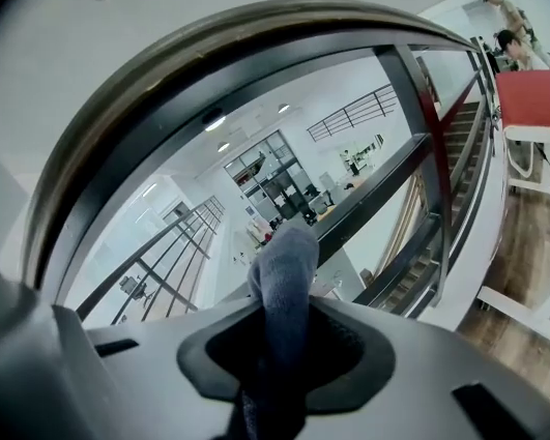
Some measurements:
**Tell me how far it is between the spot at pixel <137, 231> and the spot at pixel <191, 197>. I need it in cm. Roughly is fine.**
Approximately 212 centimetres

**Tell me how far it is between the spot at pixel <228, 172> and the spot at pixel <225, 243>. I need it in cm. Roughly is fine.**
Approximately 533 centimetres

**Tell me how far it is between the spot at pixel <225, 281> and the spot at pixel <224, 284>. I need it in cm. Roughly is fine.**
Approximately 9 centimetres

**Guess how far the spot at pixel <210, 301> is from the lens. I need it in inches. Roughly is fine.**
Approximately 63 inches

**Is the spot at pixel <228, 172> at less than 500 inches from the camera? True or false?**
True

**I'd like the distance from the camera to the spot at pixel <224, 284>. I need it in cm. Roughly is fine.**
Approximately 211 centimetres

